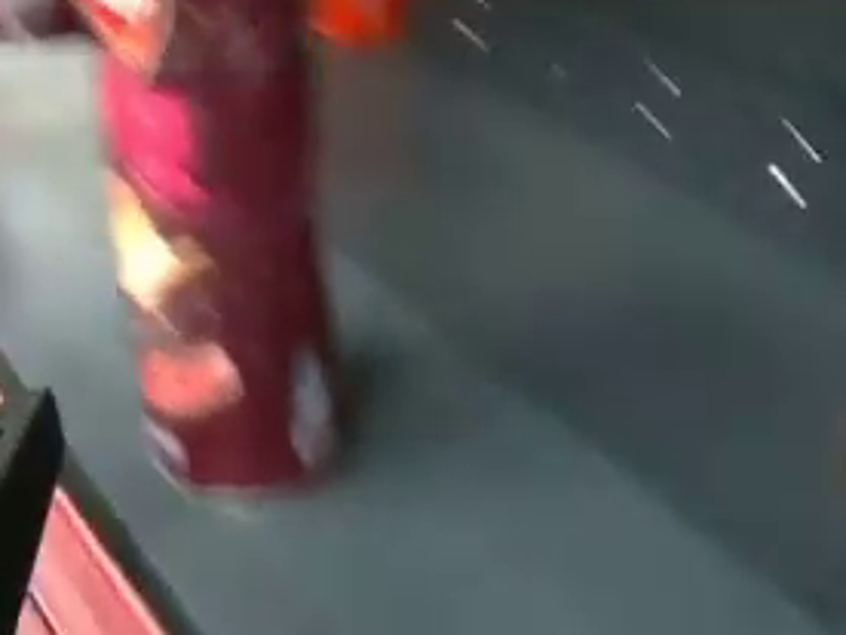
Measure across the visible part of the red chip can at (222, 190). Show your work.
Real size ≈ 5.6 cm
Endpoints: (113, 202), (311, 182)
Size in the image = √((311 - 113)² + (202 - 182)²) = 199 px
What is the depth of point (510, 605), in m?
0.30
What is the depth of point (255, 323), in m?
0.30
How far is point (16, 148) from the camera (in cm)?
49.2
